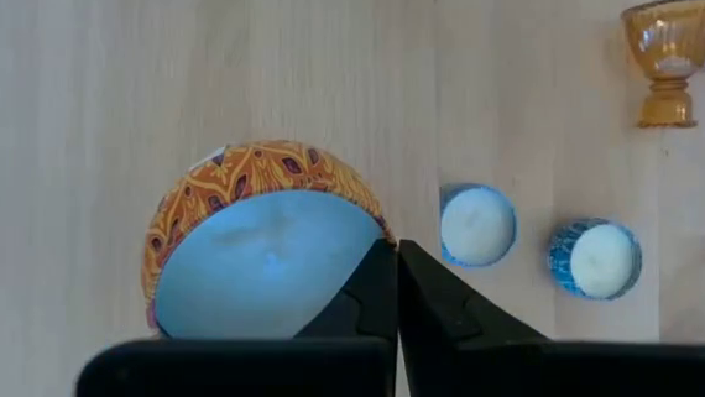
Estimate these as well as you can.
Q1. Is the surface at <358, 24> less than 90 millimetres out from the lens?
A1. Nope.

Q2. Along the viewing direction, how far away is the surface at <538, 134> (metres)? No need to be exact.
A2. Approximately 0.32 metres.

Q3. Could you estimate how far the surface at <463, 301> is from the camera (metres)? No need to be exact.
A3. Approximately 0.07 metres.

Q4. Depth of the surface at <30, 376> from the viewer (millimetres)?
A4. Approximately 158 millimetres.

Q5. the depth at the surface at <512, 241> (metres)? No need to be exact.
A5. Approximately 0.29 metres.

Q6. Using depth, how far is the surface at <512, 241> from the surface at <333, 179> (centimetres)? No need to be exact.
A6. Approximately 22 centimetres.

